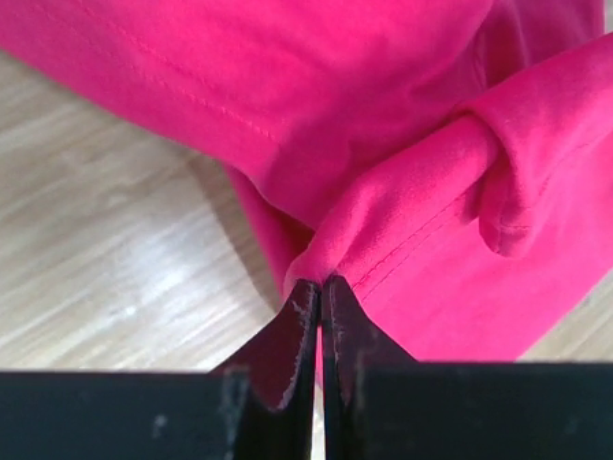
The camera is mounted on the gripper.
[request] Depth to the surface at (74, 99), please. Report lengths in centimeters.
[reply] 15.1 cm
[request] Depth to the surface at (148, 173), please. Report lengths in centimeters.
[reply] 16.8 cm
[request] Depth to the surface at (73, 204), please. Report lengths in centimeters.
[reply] 16.1 cm
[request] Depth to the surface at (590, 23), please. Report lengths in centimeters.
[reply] 23.3 cm
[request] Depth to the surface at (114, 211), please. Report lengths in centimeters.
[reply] 16.7 cm
